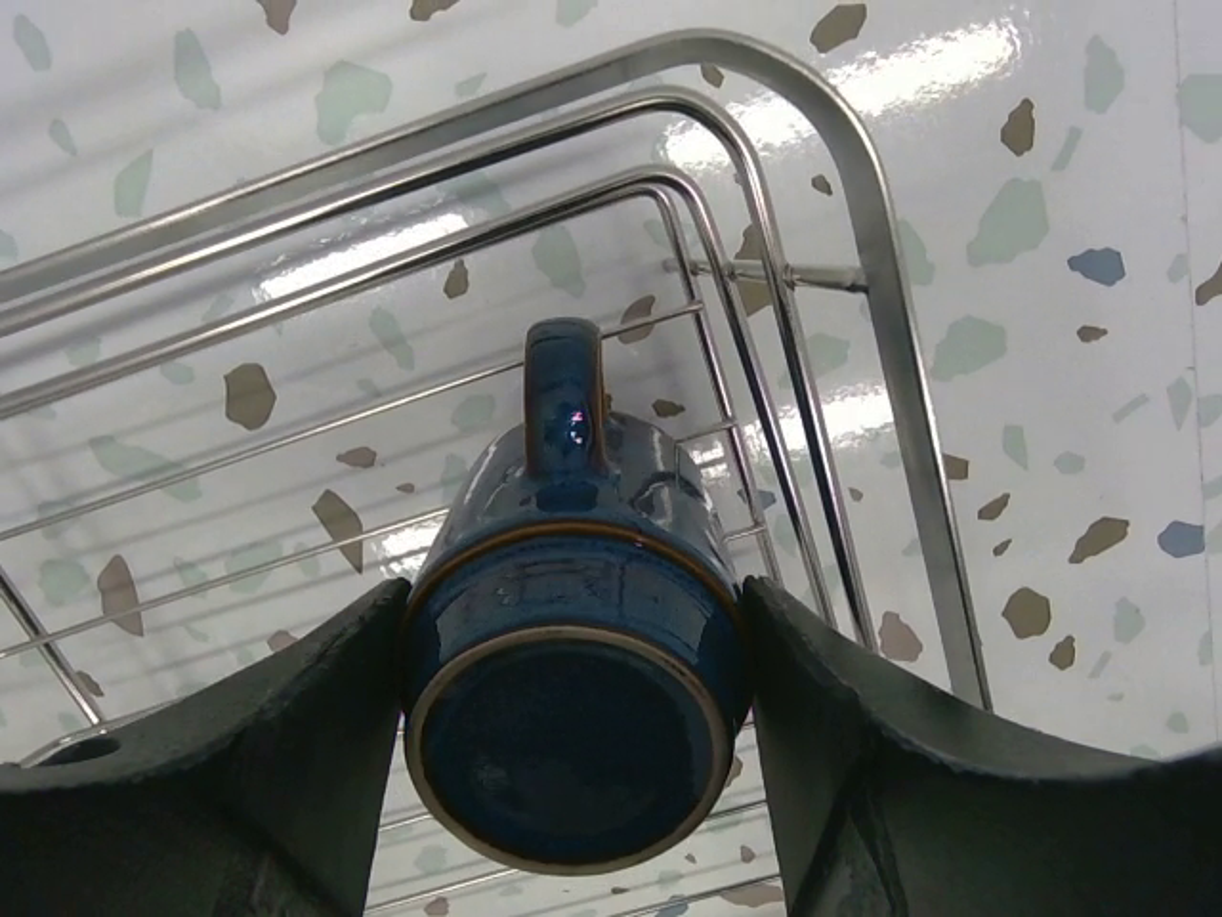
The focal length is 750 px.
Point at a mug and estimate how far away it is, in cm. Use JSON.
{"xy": [569, 705], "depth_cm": 11.0}
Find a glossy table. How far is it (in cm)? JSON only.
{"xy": [1108, 383], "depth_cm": 20.6}
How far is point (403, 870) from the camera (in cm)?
26.4
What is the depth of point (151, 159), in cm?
18.2
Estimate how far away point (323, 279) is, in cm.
19.3
